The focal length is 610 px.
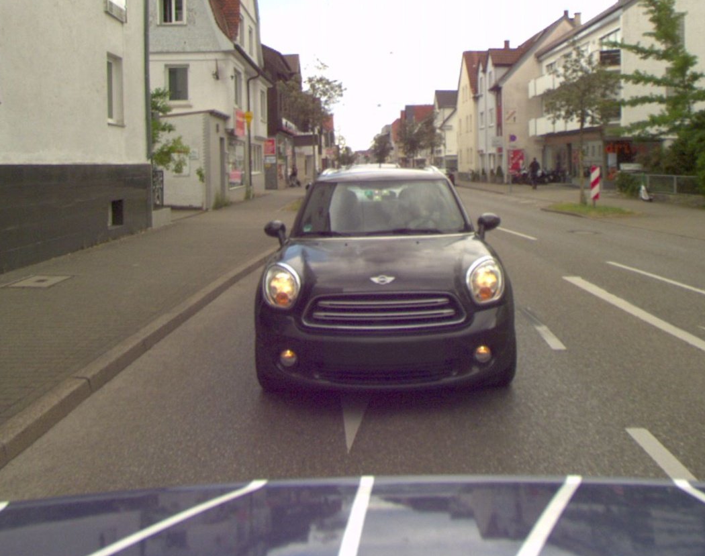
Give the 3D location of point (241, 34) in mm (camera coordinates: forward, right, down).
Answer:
(25420, -4851, -10637)

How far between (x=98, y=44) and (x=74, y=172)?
2.66 meters

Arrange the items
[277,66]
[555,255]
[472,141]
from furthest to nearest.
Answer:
[472,141] → [277,66] → [555,255]

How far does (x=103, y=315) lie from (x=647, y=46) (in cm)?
2983

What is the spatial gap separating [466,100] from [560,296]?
2082 inches

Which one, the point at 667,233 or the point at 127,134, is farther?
the point at 667,233

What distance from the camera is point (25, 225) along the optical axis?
29.6 ft

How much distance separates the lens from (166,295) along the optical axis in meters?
7.96

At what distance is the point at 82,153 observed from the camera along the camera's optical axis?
35.5 ft

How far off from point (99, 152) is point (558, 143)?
34.4 meters

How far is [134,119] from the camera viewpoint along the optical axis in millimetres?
13171

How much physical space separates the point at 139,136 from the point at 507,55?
128ft

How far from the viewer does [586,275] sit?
357 inches

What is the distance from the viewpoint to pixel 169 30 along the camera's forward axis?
22266 mm

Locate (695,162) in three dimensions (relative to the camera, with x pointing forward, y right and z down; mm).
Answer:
(18869, 10991, -3691)

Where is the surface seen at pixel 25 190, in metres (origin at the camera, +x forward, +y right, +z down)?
(9.00, -4.78, -1.32)

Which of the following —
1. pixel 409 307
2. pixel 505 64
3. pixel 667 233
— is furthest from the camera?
pixel 505 64

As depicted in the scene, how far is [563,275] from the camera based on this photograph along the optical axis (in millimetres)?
9154

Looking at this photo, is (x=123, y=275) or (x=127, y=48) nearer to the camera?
(x=123, y=275)

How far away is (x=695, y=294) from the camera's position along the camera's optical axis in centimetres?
785

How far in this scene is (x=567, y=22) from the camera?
136 feet

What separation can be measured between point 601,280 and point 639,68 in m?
24.7

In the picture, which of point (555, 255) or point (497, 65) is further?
point (497, 65)
